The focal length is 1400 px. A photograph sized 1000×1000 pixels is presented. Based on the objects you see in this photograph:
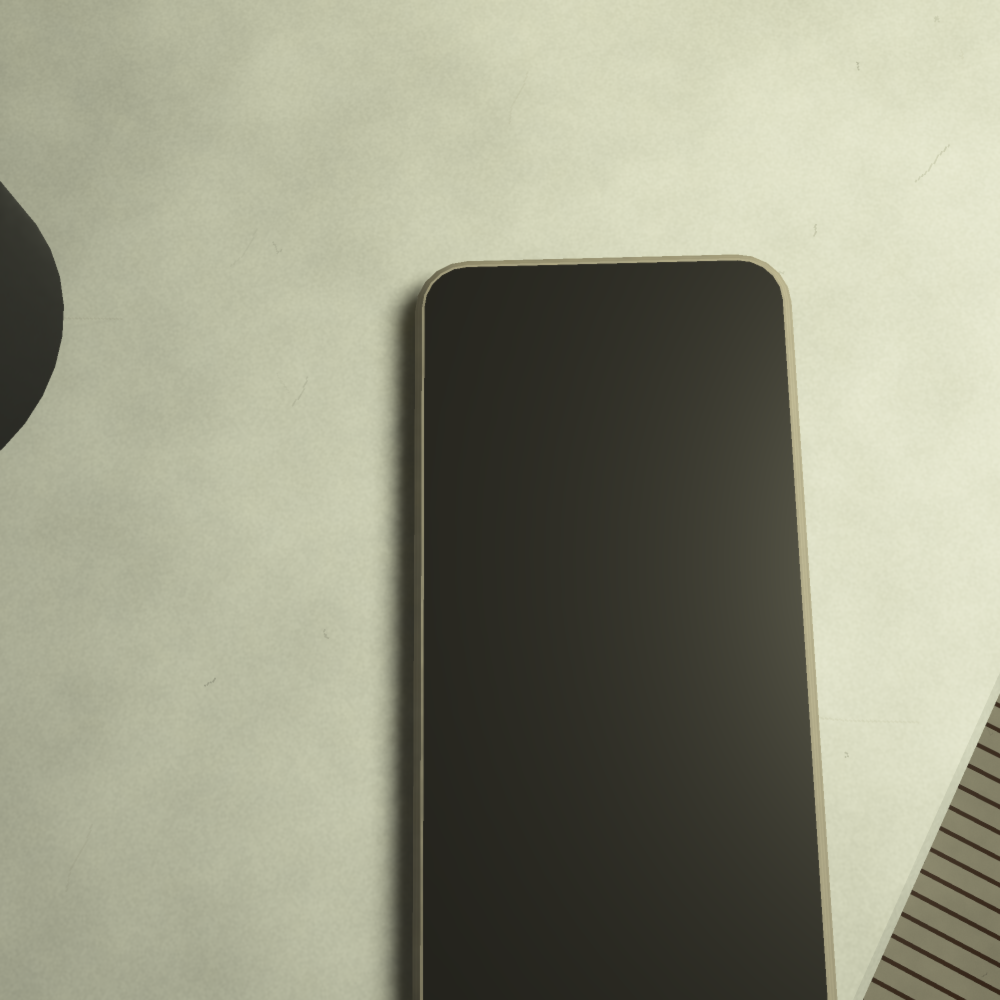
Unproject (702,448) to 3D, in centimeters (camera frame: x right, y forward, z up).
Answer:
(3.9, 26.7, 1.0)

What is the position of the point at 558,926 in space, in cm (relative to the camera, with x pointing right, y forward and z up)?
(1.0, 24.7, -7.5)

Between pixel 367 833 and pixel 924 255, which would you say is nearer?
pixel 367 833

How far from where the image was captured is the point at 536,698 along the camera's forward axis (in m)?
0.257

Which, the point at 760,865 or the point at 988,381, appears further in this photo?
the point at 988,381

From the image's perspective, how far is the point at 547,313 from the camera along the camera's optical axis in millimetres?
275

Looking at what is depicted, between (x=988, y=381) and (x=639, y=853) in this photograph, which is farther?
(x=988, y=381)

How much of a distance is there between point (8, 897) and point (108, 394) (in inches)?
3.89

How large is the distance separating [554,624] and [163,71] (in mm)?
147

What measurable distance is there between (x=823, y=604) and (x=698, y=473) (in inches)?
1.37

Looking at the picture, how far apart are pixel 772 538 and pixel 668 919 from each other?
7.2cm

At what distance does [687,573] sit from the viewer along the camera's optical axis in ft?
0.858

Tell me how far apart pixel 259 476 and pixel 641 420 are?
7.6 centimetres

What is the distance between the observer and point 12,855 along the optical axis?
0.262 metres

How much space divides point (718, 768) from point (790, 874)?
22mm

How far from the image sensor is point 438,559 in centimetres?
26.4

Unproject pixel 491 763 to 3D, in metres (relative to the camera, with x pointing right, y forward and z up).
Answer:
(-0.002, 0.254, -0.048)

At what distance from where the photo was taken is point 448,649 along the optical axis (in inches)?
10.23

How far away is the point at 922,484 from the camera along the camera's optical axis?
0.894 ft

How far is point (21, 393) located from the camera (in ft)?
0.903

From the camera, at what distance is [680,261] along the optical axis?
10.90 inches
